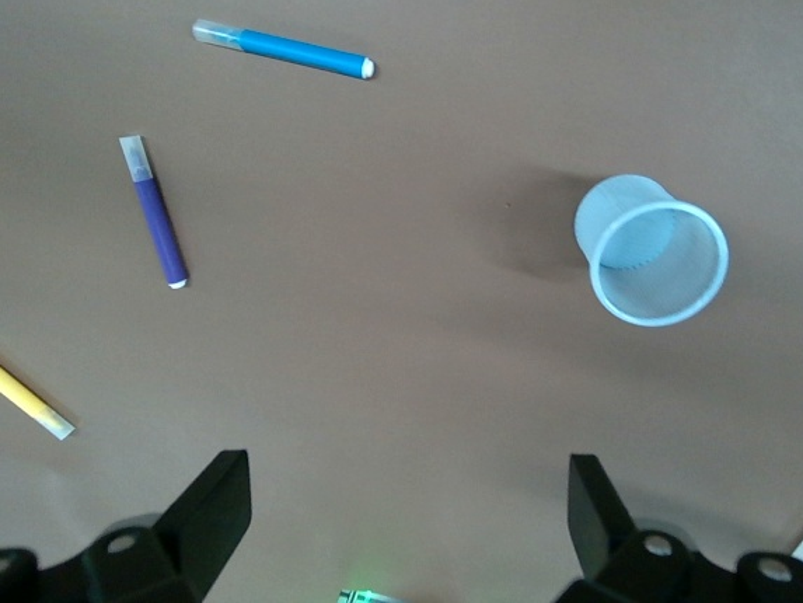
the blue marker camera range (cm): 40.2
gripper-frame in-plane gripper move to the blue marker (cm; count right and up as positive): [-11.1, 19.4]
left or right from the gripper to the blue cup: right
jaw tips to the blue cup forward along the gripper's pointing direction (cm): 29.5
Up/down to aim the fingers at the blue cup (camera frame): up
